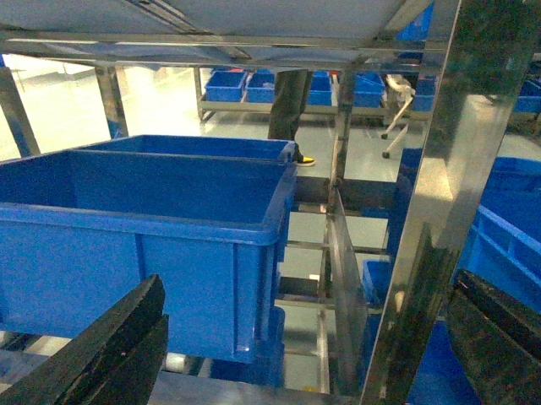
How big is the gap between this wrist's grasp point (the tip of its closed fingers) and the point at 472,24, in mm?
137

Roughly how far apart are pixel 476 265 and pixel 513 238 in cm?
9.1

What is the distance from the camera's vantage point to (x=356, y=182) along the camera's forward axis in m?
1.048

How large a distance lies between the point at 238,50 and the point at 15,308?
0.445 meters

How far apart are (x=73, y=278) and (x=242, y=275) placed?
0.195 metres

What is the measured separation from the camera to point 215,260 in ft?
1.115

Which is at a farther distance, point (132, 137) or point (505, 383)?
point (132, 137)

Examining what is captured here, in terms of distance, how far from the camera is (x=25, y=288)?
0.399m

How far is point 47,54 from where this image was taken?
0.670 meters

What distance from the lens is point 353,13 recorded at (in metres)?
0.287

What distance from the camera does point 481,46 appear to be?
15.1cm

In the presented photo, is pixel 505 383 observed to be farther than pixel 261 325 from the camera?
No

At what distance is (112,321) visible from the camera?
0.078 metres

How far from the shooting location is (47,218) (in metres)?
0.328

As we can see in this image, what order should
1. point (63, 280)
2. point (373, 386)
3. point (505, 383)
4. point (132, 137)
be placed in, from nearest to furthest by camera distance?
point (505, 383) → point (373, 386) → point (63, 280) → point (132, 137)

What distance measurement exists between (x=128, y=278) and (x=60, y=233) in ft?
0.275

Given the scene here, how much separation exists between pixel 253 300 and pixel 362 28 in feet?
0.978

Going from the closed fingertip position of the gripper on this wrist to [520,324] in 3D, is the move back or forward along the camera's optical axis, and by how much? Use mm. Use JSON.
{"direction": "back", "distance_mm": 23}

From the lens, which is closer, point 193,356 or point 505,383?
point 505,383

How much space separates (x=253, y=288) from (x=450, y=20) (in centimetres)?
27.9

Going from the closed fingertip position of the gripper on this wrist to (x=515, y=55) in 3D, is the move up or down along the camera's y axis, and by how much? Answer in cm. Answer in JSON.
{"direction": "up", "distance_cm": 9.2}

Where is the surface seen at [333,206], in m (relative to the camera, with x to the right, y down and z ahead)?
(0.154, -0.013, 0.951)

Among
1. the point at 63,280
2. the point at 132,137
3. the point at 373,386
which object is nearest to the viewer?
the point at 373,386

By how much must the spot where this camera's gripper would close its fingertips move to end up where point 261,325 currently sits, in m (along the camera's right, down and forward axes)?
(-0.027, 0.108, 0.289)

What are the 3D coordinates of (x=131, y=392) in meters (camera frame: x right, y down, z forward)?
(-0.036, 0.044, 0.083)

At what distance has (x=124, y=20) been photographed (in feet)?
1.147

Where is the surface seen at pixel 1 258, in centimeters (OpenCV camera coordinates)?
(-31.2, 5.4, 38.4)
